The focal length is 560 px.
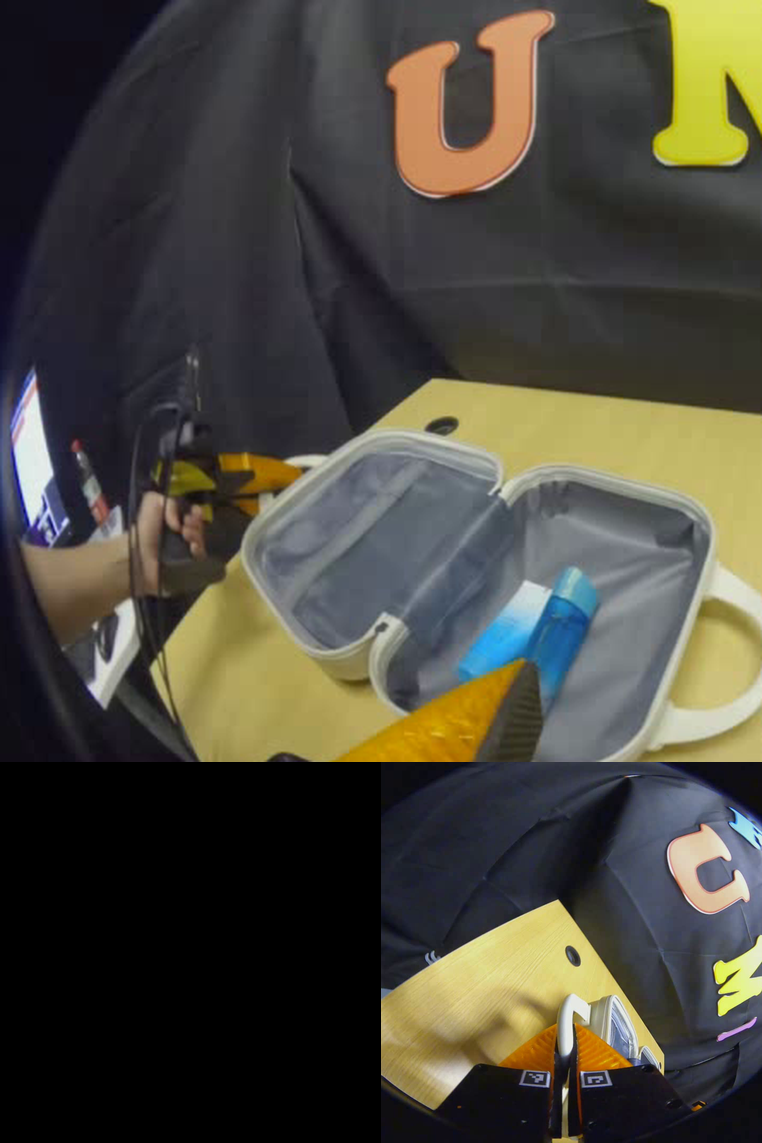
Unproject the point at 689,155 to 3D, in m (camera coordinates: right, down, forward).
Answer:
(0.347, -0.352, 0.601)

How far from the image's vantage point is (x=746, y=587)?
1.164ft

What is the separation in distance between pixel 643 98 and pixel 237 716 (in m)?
0.915

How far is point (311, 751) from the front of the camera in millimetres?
381

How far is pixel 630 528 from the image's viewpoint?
1.461 feet

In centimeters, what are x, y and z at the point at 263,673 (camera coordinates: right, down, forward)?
(-14.5, 29.6, 47.7)

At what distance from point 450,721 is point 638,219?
2.368 ft

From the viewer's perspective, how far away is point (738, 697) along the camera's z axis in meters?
0.294

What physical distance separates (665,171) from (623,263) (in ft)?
0.512

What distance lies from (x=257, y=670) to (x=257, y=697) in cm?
3.5

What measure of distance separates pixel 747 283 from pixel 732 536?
15.34 inches

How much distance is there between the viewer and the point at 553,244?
77.2 cm

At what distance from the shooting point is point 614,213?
0.683 meters

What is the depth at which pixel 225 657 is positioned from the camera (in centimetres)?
51.2

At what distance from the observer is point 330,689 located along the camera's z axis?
0.438 metres

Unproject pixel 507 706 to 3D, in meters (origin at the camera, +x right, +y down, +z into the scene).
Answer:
(0.024, 0.089, 0.114)

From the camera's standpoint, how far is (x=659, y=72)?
0.589 m

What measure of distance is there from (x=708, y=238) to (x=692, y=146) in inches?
5.79
